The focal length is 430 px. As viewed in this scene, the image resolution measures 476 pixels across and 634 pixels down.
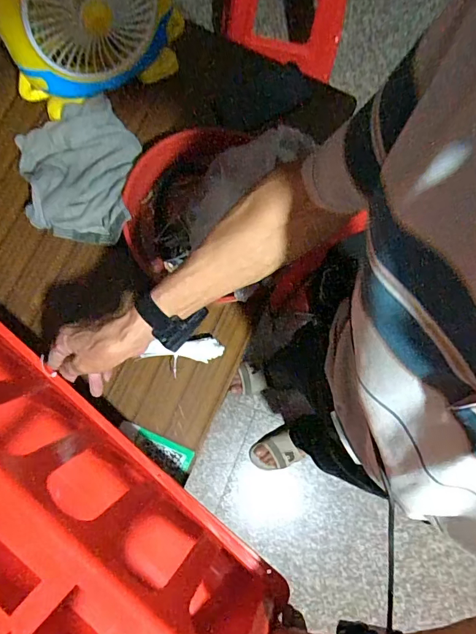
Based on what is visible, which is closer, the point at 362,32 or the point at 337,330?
the point at 337,330

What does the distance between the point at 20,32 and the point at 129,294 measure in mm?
360

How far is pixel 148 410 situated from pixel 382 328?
1.424ft

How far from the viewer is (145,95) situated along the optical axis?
2.406 feet

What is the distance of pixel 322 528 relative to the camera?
1323 millimetres

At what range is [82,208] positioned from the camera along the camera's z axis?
652mm

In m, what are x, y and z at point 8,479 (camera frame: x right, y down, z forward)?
(-0.193, 0.138, 0.352)

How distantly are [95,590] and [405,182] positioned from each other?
37.3cm

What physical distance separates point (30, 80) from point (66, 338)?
39.9 centimetres

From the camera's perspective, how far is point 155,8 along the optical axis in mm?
623

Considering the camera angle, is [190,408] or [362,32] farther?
[362,32]

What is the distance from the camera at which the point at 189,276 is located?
0.438m

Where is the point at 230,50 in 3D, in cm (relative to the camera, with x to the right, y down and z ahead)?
(-1.4, -47.3, 78.4)

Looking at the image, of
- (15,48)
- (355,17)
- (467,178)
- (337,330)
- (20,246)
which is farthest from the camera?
(355,17)

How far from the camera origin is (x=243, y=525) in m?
1.302

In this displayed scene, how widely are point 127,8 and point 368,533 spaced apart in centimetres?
142.7

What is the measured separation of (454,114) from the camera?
22.5 centimetres

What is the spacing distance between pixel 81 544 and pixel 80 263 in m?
0.427

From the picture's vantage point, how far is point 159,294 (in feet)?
1.468

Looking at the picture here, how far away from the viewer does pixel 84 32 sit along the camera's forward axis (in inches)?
23.47

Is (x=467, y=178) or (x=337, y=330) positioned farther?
(x=337, y=330)

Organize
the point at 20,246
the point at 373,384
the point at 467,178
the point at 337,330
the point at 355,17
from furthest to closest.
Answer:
the point at 355,17
the point at 20,246
the point at 337,330
the point at 373,384
the point at 467,178

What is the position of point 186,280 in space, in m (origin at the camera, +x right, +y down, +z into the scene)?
(-0.053, -0.036, 0.440)
